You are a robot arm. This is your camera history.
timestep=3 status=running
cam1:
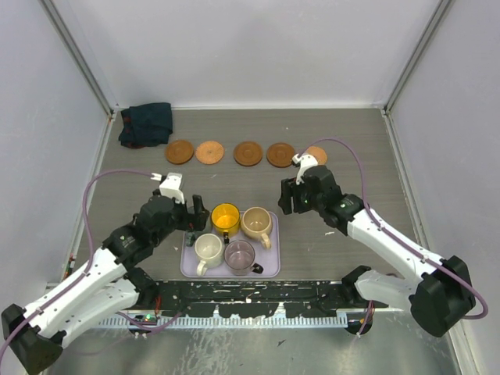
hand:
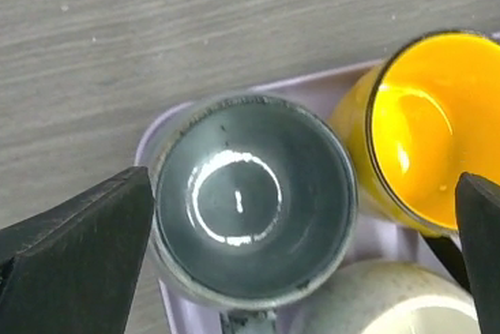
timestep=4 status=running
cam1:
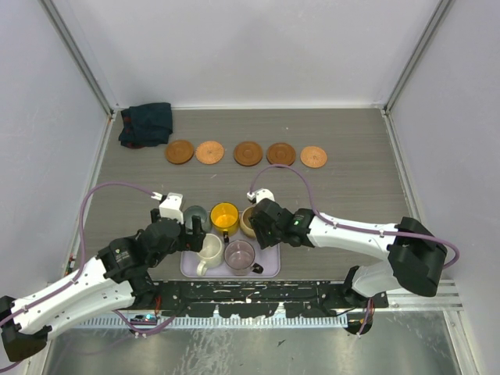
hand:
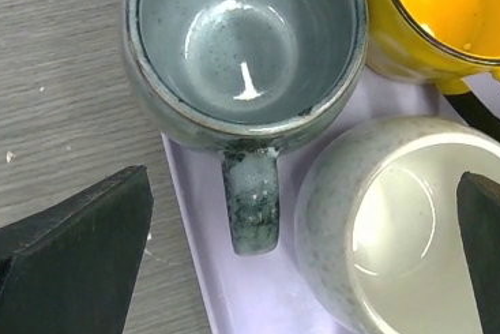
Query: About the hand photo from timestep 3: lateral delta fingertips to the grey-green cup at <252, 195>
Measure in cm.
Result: left: 2.8 centimeters
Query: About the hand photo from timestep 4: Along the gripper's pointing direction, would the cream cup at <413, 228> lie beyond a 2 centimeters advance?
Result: yes
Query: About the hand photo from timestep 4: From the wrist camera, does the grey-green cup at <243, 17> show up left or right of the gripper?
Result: left
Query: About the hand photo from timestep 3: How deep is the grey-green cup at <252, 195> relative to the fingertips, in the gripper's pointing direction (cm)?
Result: 6.4 centimeters
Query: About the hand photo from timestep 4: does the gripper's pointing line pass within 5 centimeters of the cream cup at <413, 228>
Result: no
